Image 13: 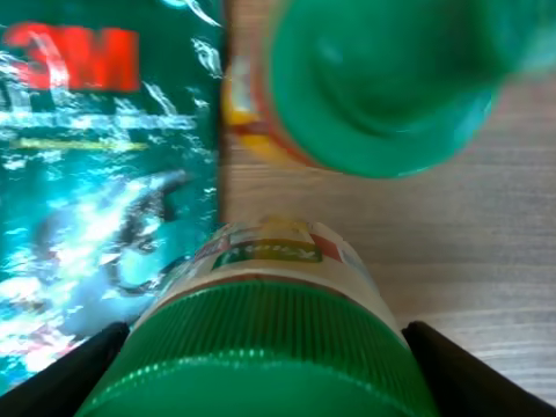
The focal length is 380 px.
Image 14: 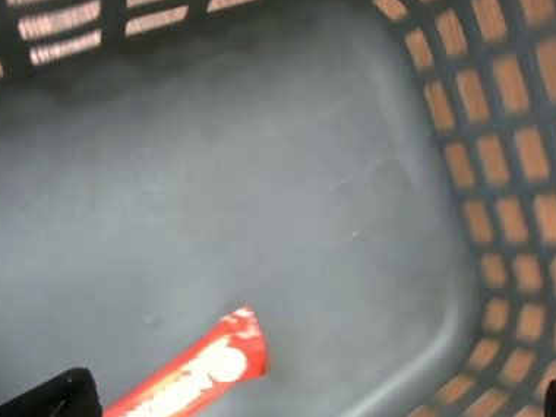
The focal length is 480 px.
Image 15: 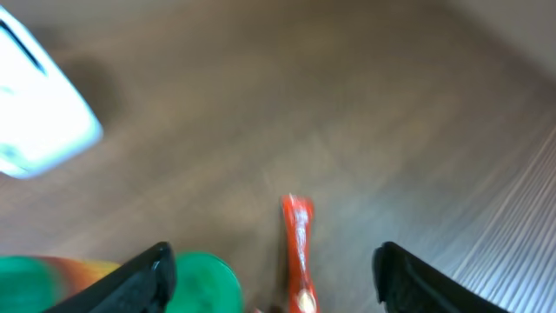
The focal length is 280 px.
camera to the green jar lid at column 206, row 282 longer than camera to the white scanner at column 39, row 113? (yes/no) No.
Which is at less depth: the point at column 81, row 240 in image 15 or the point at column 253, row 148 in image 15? The point at column 81, row 240 in image 15.
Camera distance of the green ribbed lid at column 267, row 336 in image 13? 6.7cm.
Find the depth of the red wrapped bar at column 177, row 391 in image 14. 21.0cm.
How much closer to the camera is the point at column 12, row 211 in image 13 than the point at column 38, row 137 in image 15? 6.1cm.
